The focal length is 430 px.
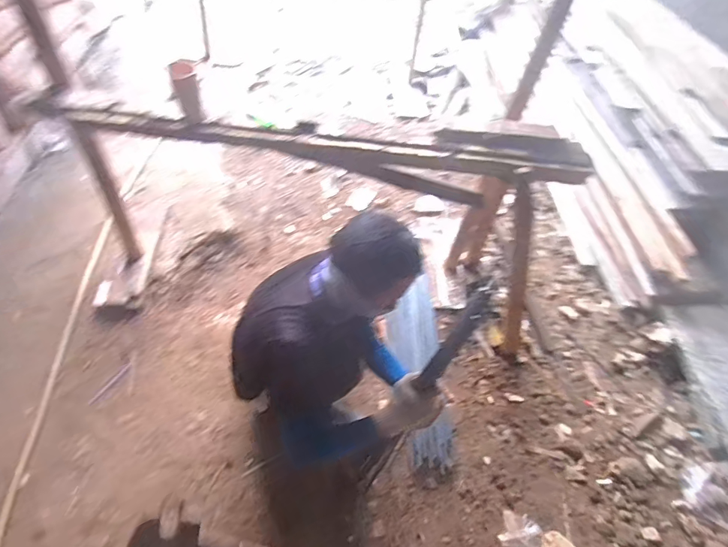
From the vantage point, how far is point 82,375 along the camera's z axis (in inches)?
58.83

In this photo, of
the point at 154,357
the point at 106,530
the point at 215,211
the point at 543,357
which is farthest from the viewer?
the point at 215,211

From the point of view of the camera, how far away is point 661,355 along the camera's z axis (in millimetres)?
1788

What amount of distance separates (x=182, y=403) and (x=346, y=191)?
1360mm

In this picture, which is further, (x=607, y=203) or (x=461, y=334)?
(x=607, y=203)

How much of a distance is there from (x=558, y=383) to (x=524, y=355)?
0.160 metres

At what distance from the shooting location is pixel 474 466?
1486 millimetres

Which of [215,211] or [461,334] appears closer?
[461,334]

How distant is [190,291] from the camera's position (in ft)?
5.875

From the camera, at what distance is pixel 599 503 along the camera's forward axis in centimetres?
145.0

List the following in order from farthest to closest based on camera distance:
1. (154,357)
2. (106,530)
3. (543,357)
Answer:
(543,357) > (154,357) > (106,530)

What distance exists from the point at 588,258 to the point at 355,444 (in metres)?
1.561

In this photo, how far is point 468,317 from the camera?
1.859 metres

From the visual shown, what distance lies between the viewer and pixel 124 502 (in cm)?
135.9

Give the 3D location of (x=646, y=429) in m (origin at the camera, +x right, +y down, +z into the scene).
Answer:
(1.095, 0.603, 1.669)

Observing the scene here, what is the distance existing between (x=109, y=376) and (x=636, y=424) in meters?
1.976

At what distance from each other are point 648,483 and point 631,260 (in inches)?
37.75

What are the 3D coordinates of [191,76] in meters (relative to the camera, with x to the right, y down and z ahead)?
(-0.417, -0.475, 1.038)

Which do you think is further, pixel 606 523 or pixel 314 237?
pixel 314 237

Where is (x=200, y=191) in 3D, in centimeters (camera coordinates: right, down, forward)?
(-80.8, -40.1, 212.3)

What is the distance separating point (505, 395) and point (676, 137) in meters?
1.555

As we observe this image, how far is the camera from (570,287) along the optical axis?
2049mm

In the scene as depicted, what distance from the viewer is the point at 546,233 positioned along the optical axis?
228.7 centimetres
